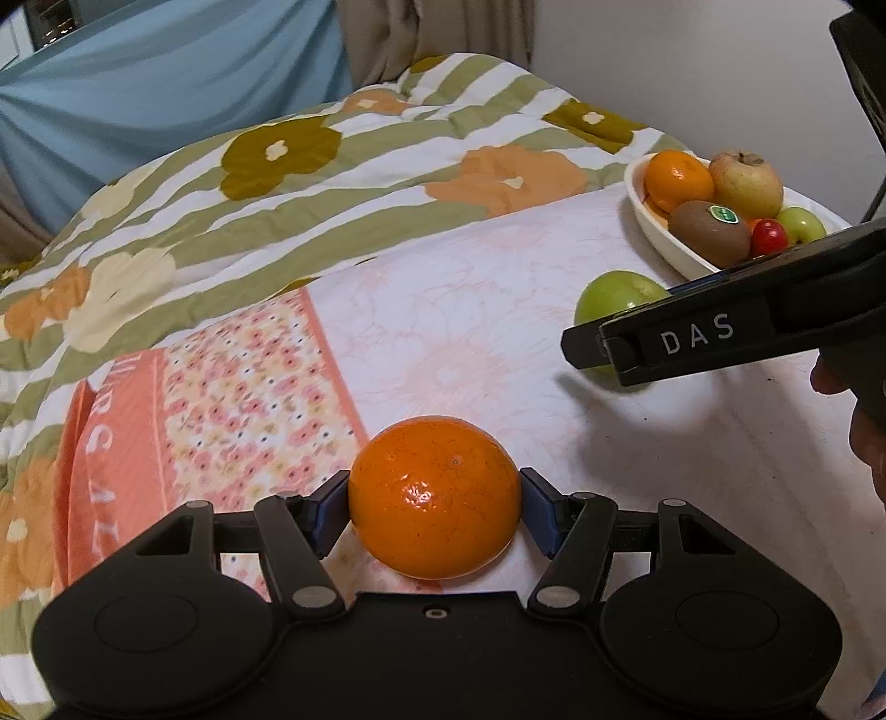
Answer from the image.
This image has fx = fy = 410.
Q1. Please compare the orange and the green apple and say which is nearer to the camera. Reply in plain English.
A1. The orange is in front.

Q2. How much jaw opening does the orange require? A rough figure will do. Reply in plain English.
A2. Best guess: 56 mm.

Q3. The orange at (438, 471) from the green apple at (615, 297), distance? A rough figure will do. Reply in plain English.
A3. About 113 mm apart.

